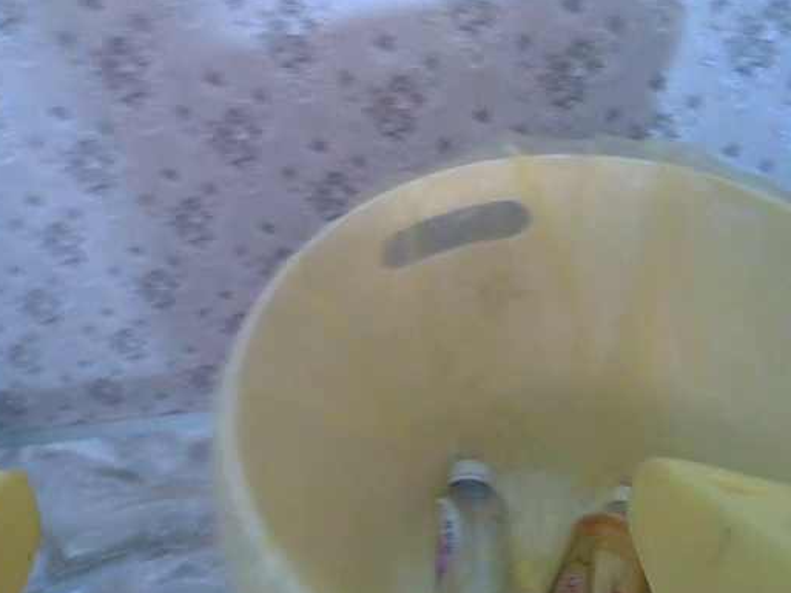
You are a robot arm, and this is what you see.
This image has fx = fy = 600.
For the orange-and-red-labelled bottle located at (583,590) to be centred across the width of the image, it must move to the left.
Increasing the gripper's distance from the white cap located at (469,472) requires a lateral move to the left.
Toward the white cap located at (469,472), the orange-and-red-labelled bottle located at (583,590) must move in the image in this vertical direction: up.
